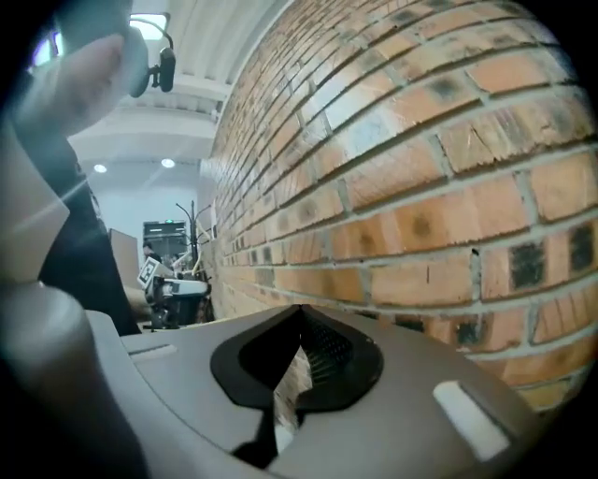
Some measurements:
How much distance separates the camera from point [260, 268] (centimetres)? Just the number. 41.3
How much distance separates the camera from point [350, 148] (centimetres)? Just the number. 16.9
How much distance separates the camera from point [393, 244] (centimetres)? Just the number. 14.2
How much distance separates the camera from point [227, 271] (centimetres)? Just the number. 80.3
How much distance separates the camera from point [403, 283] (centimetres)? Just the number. 13.5
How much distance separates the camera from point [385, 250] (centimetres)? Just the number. 15.0
